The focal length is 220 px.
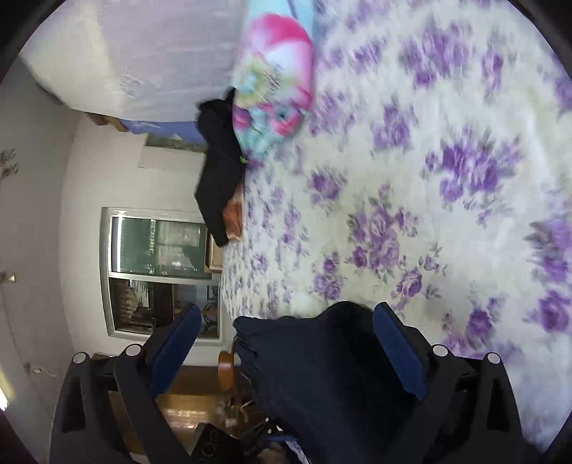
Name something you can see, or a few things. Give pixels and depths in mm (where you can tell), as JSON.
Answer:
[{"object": "pants", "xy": [322, 375]}, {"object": "black garment", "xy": [218, 178], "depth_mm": 662}, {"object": "flowered bedsheet", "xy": [429, 178], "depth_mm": 114}]

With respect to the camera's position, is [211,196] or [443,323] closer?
[443,323]

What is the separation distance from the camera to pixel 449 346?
9.0cm

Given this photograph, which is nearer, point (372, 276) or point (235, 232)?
point (372, 276)

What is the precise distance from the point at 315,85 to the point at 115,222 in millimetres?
1894

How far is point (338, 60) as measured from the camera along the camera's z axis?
195mm

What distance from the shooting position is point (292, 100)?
24.9 centimetres

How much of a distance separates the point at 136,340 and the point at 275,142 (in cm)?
202.1

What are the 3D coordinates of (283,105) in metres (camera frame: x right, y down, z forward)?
(-0.005, -0.188, 0.258)

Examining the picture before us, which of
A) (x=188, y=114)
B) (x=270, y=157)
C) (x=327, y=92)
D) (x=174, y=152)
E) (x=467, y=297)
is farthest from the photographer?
(x=174, y=152)

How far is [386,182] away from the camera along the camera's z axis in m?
0.15

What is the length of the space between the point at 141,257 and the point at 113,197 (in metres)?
0.56

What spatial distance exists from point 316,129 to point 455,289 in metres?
0.23

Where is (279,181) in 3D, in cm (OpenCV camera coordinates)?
(-1.5, -10.8, 37.4)

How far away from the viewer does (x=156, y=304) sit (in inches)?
65.68

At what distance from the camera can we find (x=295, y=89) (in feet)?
0.79

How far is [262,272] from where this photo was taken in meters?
0.45

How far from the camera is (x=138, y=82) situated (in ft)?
1.75
